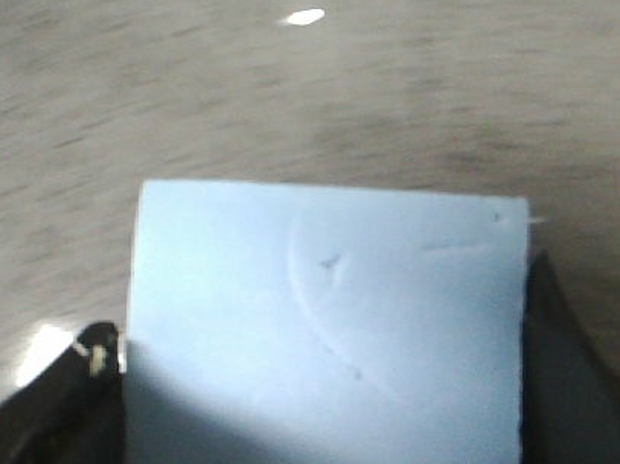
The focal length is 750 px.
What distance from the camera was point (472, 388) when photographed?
0.10 metres

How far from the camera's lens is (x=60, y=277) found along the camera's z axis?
0.20 m

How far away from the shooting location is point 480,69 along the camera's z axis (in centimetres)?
19.9

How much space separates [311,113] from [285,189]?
101 millimetres

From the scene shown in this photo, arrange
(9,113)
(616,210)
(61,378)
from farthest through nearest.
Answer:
(9,113) → (616,210) → (61,378)

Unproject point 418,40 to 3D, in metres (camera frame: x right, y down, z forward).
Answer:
(0.030, -0.052, 0.202)

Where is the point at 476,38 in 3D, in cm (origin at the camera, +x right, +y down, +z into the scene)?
(4.5, -5.2, 20.0)

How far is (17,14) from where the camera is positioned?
218 millimetres

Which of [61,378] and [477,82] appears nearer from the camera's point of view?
[61,378]

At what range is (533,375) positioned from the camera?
10.2 cm

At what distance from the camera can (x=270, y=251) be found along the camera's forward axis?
104 millimetres

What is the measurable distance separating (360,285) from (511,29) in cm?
12.3

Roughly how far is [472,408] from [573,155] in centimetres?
11.1

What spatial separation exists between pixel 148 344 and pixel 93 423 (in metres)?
0.01

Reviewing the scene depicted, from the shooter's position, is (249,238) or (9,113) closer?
(249,238)

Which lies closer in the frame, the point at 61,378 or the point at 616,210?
the point at 61,378

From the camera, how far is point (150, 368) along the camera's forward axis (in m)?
0.10

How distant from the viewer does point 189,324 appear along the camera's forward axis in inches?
4.12

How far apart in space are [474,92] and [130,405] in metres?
0.13

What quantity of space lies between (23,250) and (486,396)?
0.480 feet

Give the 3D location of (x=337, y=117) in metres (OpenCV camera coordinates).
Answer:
(0.007, -0.031, 0.201)

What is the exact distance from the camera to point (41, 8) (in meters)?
0.22

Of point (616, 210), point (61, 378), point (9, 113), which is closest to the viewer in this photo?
point (61, 378)
